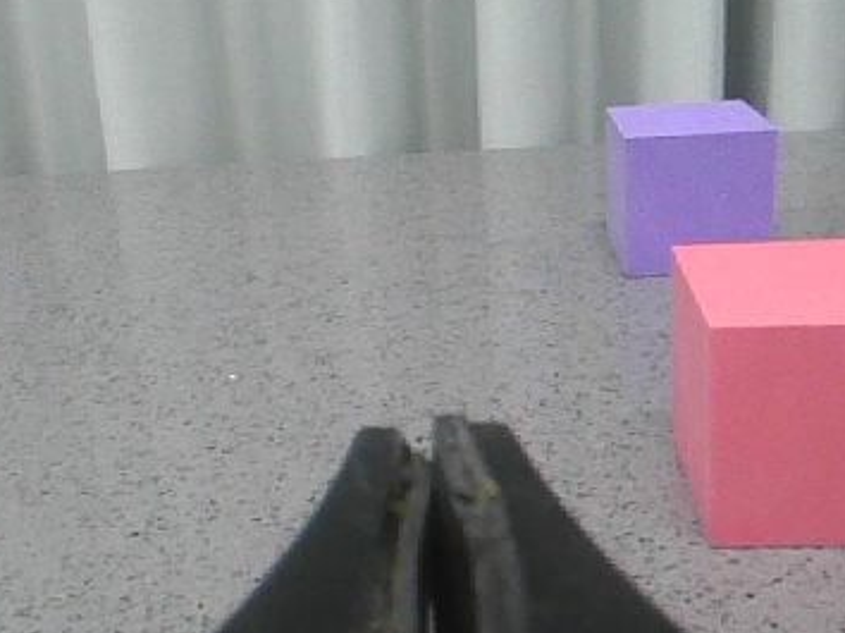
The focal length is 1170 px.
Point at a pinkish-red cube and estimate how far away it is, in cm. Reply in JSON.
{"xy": [817, 392], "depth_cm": 28.1}
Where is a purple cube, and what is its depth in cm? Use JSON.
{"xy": [691, 185], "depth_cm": 47.4}
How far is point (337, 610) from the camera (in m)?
0.081
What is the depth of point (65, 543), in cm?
31.9
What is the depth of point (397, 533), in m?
0.095
